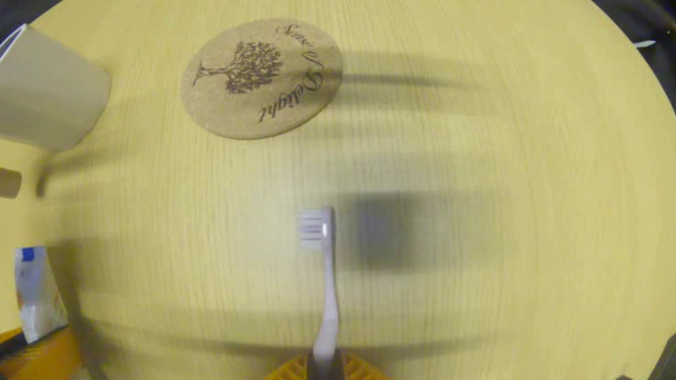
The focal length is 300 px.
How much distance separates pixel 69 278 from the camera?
0.440ft

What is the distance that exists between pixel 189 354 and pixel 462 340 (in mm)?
151

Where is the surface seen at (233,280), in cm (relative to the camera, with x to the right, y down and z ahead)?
(-5.2, 4.9, 13.4)

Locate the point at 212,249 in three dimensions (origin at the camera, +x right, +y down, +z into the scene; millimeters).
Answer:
(-63, 32, 137)

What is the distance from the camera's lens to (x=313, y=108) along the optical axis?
14.9cm

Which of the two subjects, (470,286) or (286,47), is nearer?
(470,286)

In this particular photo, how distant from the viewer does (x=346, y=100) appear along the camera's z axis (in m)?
0.15

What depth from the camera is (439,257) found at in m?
0.13

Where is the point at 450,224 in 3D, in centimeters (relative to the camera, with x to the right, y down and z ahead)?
(5.5, 1.7, 13.7)

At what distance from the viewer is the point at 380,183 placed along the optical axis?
0.465 ft

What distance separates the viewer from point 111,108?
0.508 ft

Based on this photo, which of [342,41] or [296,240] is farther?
[342,41]

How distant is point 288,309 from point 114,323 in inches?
4.67

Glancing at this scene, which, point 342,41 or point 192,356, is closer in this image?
point 192,356

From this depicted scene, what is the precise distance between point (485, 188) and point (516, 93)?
3.02 inches

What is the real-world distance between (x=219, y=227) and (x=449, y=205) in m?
0.11

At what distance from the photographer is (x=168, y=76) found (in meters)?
0.16

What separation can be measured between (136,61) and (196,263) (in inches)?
6.80

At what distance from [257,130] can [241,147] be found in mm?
13

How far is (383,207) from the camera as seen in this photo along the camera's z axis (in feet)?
0.46

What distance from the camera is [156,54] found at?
0.16 metres
